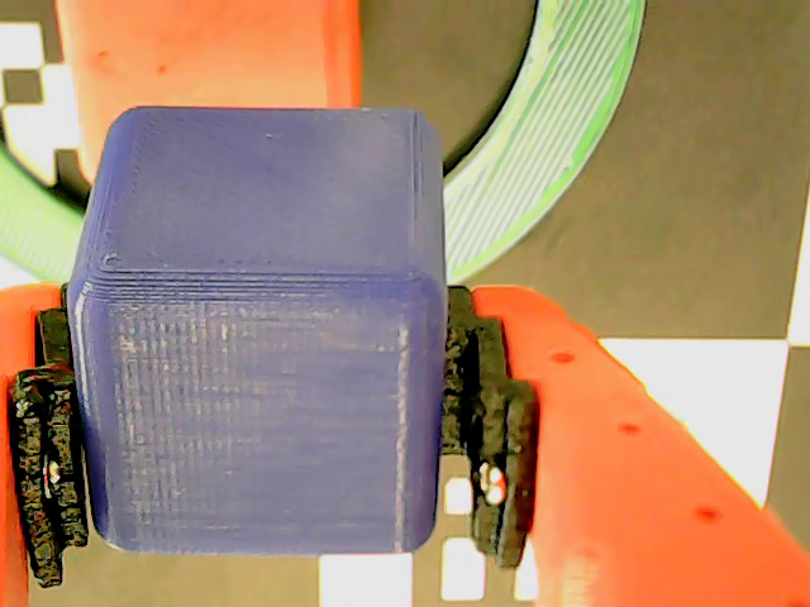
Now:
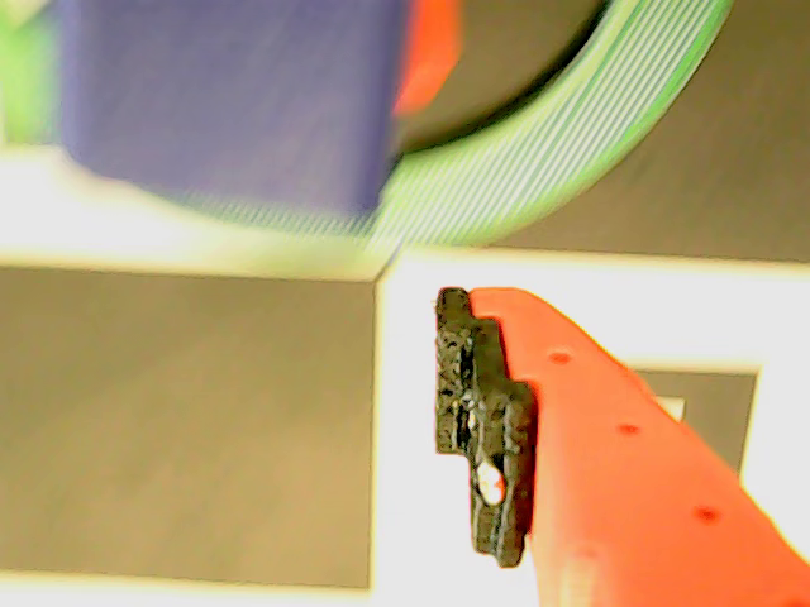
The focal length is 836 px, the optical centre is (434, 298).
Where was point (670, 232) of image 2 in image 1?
[584, 285]
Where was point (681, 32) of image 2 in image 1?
[576, 110]
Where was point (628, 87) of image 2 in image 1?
[532, 162]
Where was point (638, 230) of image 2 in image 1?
[554, 286]
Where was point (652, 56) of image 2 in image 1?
[551, 133]
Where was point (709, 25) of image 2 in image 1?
[601, 103]
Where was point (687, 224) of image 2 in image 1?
[600, 278]
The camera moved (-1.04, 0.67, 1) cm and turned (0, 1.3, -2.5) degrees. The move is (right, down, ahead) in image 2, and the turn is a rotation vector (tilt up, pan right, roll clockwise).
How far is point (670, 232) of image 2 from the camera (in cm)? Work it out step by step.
Same point in image 1: (584, 285)
Lens distortion: small
With the camera's turn undone = (584, 285) rotated by (0, -1.3, 2.5) degrees = (565, 291)
Disparity in x = 565 - 670 = -105 px
Pixels from centre = 565 - 434 = 131 px
Depth = (focal length * move right - pixels from centre * move ahead) / disparity = (836 * (-1.04) - 131 * 1) / (-105) = (-869.44 - 131) / (-105) = -1000.44 / (-105) = 9.5 cm
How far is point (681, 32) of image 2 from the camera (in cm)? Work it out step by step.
Same point in image 1: (576, 110)
Lens distortion: too large to triangulate
Depth ~ 8.2 cm
